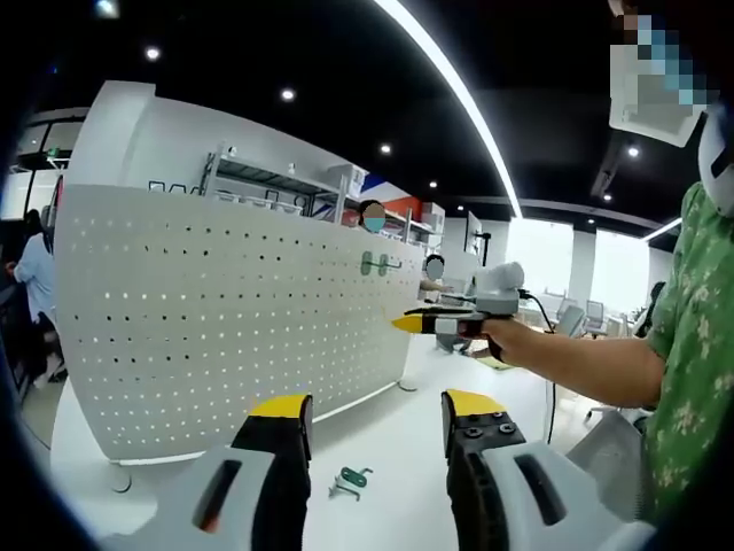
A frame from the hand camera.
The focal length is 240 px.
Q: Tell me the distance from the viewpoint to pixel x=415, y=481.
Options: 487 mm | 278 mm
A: 278 mm
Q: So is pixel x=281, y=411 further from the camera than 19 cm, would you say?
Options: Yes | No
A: No
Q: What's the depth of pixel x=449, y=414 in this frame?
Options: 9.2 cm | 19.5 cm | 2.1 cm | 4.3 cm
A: 9.2 cm
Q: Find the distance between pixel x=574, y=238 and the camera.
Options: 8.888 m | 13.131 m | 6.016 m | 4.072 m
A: 4.072 m
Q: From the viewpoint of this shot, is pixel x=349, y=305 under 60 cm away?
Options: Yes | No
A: Yes
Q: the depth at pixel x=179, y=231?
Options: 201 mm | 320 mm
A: 201 mm
